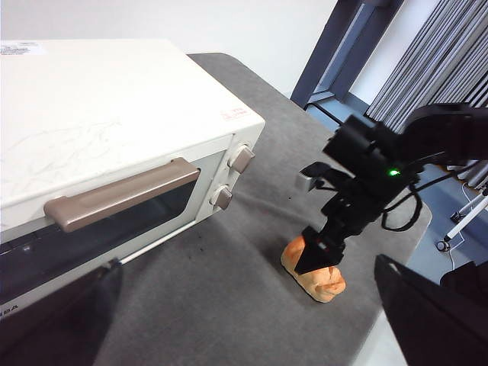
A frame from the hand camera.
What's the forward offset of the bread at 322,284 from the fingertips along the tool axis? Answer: Approximately 31.9 cm.
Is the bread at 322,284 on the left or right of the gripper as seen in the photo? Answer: Right for the bread at 322,284.
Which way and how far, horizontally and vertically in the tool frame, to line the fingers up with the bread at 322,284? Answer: Shift 10.6 cm to the right and 24.5 cm down.
